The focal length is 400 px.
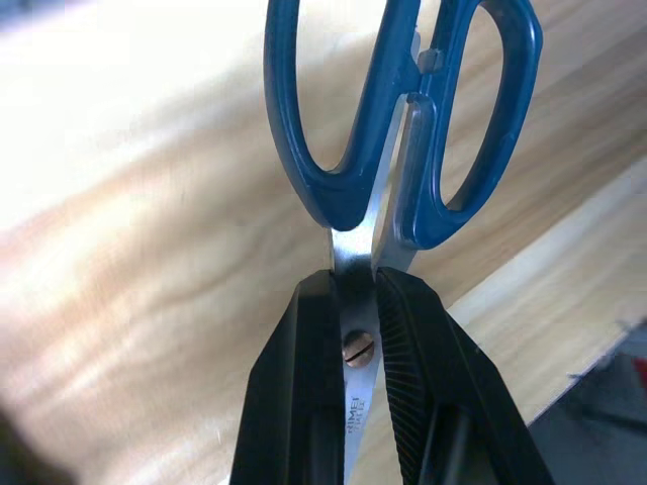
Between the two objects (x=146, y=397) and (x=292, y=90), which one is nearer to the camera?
(x=292, y=90)

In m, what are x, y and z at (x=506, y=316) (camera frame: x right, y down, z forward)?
(0.079, 0.031, 0.172)

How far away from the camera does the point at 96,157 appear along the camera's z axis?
190mm

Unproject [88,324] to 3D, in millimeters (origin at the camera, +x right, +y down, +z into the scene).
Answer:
(-100, 34, 168)

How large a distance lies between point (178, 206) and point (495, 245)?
146 millimetres

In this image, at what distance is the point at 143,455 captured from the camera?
0.506 feet

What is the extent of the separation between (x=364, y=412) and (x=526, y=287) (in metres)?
0.111

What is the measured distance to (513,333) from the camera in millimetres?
170

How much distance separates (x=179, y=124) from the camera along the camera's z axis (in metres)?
0.195

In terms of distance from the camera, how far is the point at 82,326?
0.549ft

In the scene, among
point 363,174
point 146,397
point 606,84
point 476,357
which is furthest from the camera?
point 606,84

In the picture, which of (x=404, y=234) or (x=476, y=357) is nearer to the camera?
(x=476, y=357)

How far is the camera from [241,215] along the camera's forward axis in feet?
0.601

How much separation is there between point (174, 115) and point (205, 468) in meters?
0.160

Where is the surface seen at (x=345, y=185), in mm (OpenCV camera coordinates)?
(5, -13, 89)

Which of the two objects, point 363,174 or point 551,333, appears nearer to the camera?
point 363,174

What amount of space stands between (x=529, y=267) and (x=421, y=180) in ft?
0.356

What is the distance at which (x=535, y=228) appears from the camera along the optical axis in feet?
0.602

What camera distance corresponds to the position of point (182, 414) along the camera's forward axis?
0.159m

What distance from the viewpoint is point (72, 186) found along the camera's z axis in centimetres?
18.5

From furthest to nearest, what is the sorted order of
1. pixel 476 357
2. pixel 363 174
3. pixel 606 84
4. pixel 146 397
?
pixel 606 84, pixel 146 397, pixel 363 174, pixel 476 357

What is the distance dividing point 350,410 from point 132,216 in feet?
0.444

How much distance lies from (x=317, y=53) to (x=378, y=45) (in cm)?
13.1
